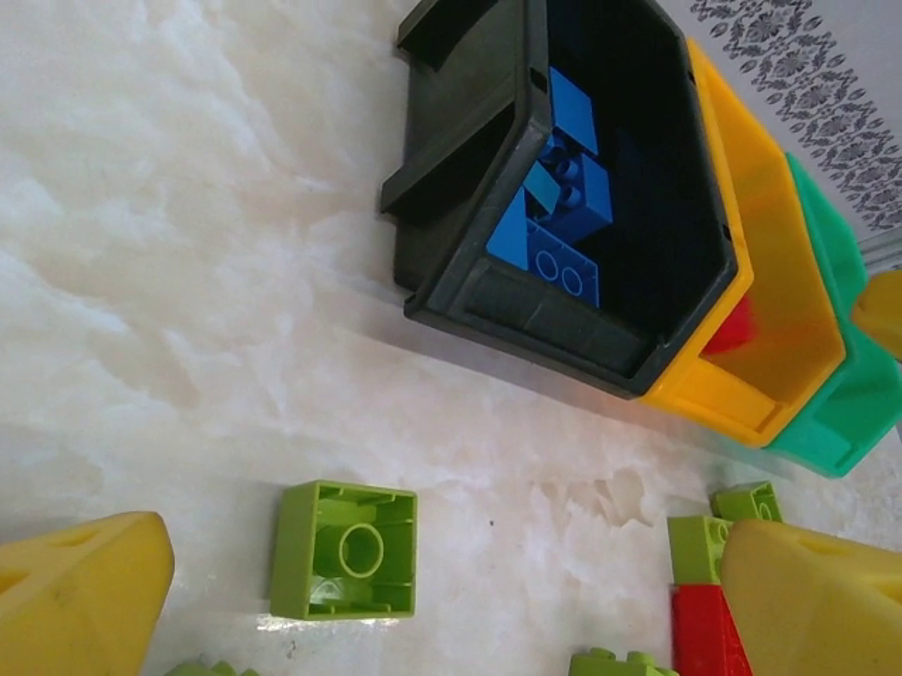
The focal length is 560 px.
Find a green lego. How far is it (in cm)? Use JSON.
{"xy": [346, 538], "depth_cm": 14.8}
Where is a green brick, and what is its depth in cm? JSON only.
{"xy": [753, 500], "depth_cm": 29.2}
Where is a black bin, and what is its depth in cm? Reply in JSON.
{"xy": [481, 123], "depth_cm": 16.5}
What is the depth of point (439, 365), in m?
0.207
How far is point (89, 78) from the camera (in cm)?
15.5
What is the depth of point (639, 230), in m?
0.250
